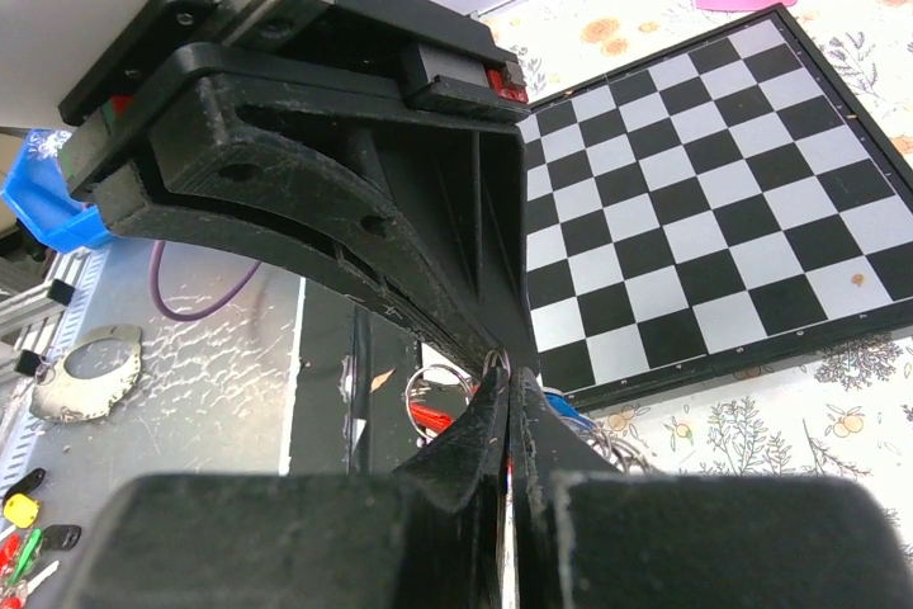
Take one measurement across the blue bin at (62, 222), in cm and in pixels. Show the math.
Physical size ≈ 15.4 cm
Edge pixels: (24, 142), (71, 250)
Size in the image = √((71 - 24)² + (250 - 142)²) = 118 px
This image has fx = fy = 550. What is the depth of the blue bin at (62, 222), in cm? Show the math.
Depth = focal length × physical size / size in the image = 550 × 15.4 / 118 = 71.8 cm
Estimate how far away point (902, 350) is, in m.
0.318
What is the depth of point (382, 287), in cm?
14.6
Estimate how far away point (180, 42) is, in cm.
9.9
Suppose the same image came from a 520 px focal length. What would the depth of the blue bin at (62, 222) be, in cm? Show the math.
Depth = focal length × physical size / size in the image = 520 × 15.4 / 118 = 67.9 cm
